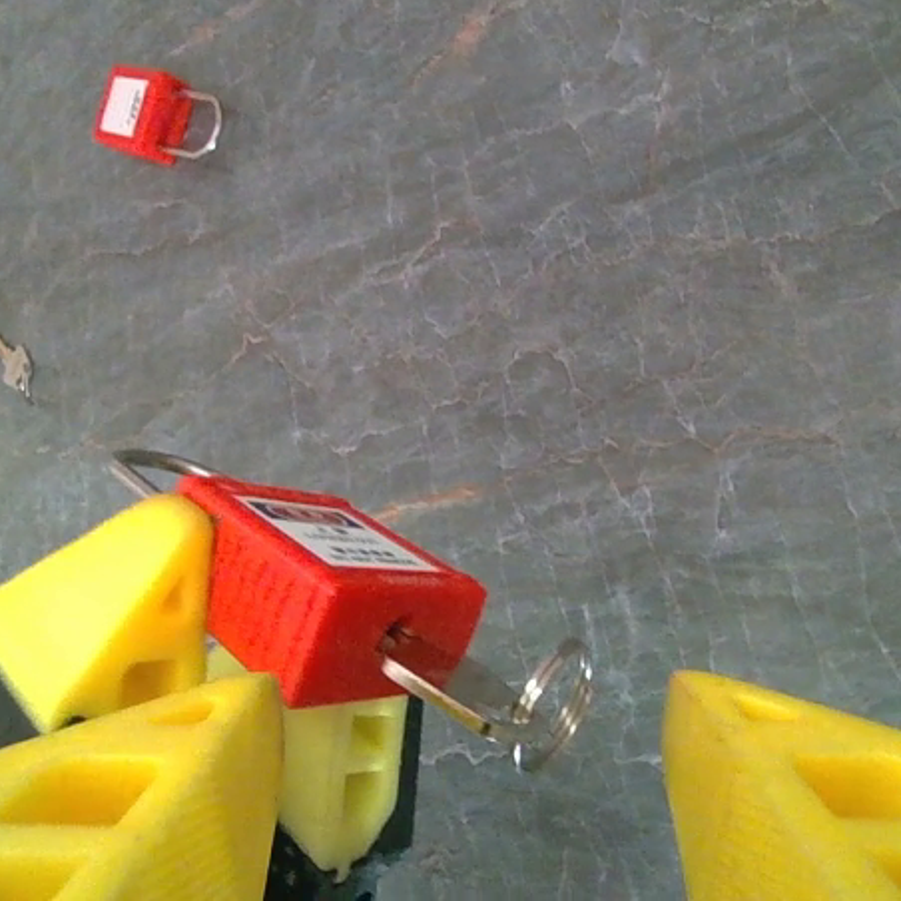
1. In standard pixel coordinates, does the tiny tan metal key at pixel x=16, y=363 have a larger x-coordinate than the labelled padlock at pixel x=331, y=602?
(1) yes (2) no
2
2. If the red padlock at pixel x=146, y=108 were dragged vertically to the bottom of the photo, would the bottom-right quarter contain it?
(1) no (2) yes
1
3. If I tell someone to run a cable straight from the camera to one object, which needs less cable, the labelled padlock at pixel x=331, y=602 or the red padlock at pixel x=146, y=108?
(1) the labelled padlock (2) the red padlock
1
4. If this photo were flipped horizontally, left to right, would the labelled padlock at pixel x=331, y=602 be on the left or right side of the red padlock at pixel x=146, y=108?
(1) left (2) right
1
5. Suppose a sound pulse were emitted from the camera. Which would it hit sooner, the labelled padlock at pixel x=331, y=602 or the red padlock at pixel x=146, y=108?
(1) the red padlock (2) the labelled padlock
2
